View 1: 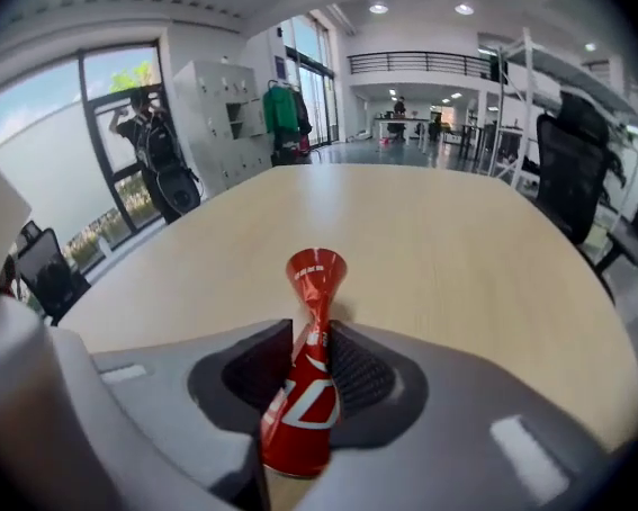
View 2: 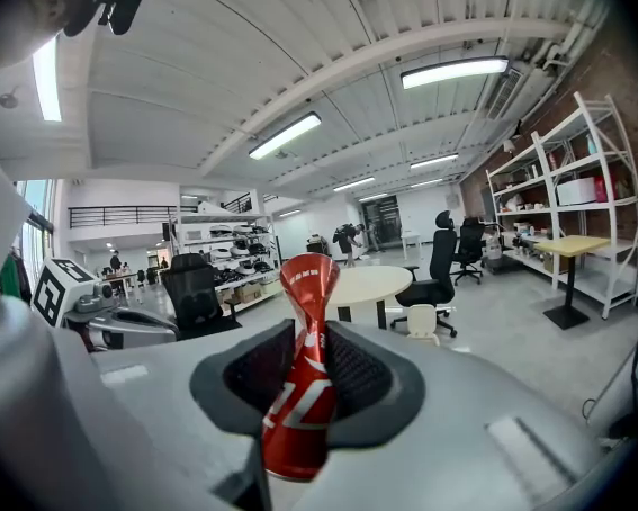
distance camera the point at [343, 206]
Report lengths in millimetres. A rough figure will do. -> 4883 millimeters
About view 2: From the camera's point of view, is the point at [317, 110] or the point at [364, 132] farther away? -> The point at [364, 132]
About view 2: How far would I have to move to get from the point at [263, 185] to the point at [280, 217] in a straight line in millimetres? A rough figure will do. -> 1939 millimeters
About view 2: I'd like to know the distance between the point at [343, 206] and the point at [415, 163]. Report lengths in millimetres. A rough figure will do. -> 2276 millimeters
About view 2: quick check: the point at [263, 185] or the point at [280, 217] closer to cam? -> The point at [263, 185]
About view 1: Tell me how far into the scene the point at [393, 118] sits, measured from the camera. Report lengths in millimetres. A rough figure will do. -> 2601 millimeters
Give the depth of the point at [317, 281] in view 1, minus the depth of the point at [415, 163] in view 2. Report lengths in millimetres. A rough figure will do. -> -3183 millimeters
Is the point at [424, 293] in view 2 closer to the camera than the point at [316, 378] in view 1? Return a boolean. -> False
